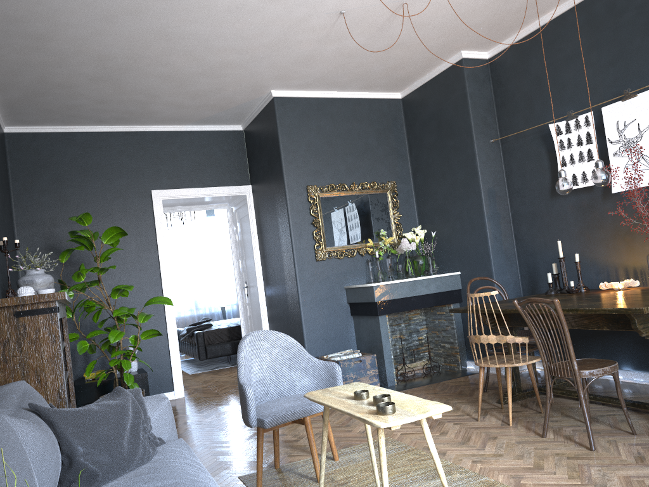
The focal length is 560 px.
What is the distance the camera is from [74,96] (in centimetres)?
509

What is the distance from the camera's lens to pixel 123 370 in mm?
4874

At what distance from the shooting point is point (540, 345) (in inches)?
126

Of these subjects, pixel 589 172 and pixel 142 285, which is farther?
pixel 142 285

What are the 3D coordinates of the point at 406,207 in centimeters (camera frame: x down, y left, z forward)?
(-50, -90, 614)

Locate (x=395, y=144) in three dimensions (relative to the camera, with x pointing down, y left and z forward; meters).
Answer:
(-1.18, -0.78, 6.16)

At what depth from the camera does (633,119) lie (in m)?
3.96

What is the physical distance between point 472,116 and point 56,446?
446 cm

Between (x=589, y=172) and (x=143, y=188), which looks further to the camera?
(x=143, y=188)

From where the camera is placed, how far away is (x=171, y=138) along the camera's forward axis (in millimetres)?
6329

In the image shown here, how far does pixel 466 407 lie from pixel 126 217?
401 centimetres

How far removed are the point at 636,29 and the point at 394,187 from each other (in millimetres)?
2692

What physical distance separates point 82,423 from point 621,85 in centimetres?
413

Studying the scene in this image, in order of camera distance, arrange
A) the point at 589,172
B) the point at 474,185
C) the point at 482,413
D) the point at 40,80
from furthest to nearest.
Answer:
the point at 474,185 → the point at 40,80 → the point at 589,172 → the point at 482,413

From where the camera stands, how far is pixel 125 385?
488cm

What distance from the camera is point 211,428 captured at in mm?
4480

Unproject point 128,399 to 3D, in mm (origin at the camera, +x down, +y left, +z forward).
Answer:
(609, 814, 2333)

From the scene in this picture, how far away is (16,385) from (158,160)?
4207 mm

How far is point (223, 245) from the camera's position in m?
11.1

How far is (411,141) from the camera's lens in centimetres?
615

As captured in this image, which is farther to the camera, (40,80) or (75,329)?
(75,329)

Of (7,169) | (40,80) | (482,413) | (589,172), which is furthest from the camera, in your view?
(7,169)

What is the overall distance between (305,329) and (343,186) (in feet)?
5.03
